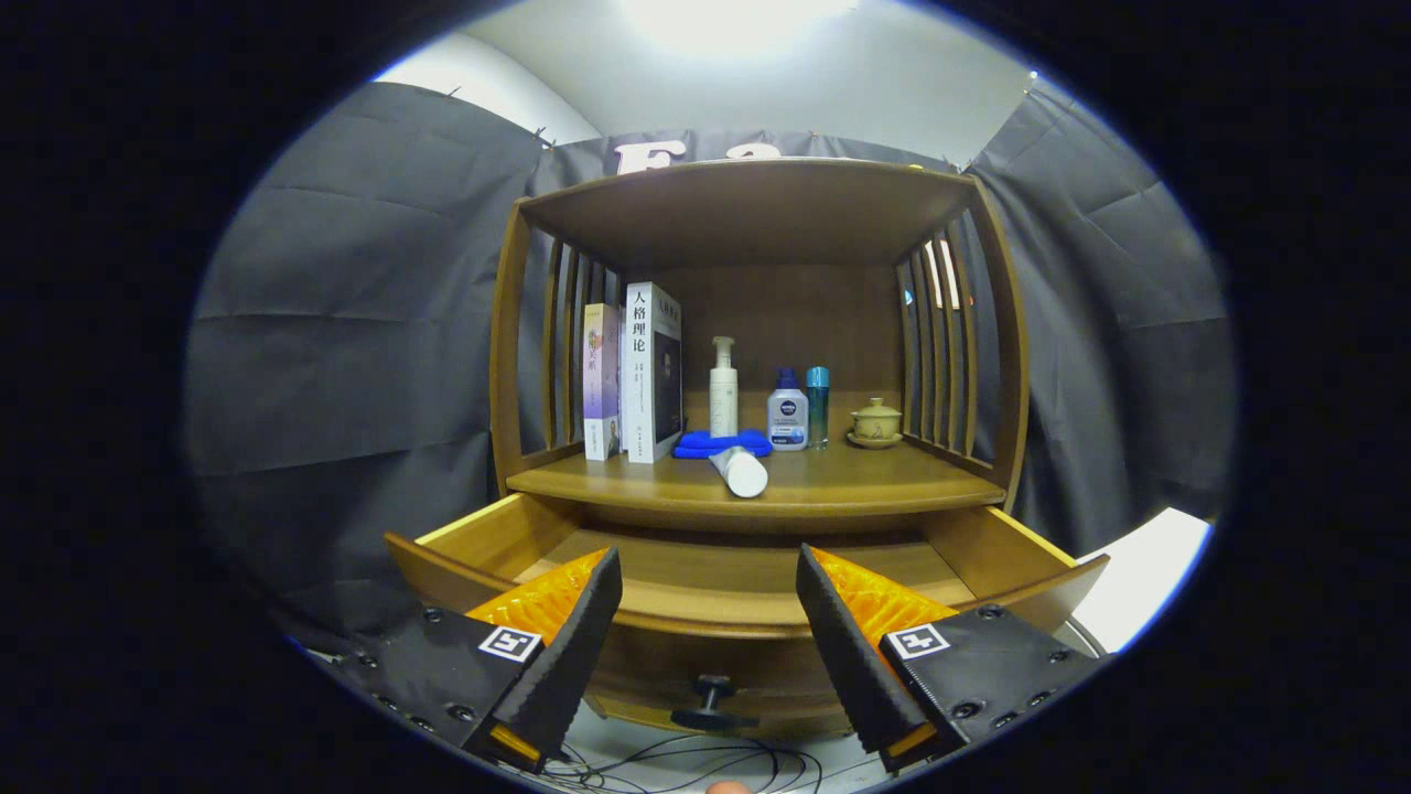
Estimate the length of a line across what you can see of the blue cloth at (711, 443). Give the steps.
Actual size: about 12.7 cm
Edge pixels: (678, 444), (769, 443)
Size in the image = sqrt((769 - 678)^2 + (444 - 443)^2) = 91 px
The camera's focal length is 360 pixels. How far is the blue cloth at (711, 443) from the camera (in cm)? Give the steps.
Distance = focal length * actual size / size in the image = 360 * 12.7 / 91 = 50.2 cm
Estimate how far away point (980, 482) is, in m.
0.298
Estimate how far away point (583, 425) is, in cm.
50.7
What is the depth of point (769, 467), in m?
0.438
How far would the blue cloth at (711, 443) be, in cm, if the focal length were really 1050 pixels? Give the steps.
Distance = focal length * actual size / size in the image = 1050 * 12.7 / 91 = 146.5 cm
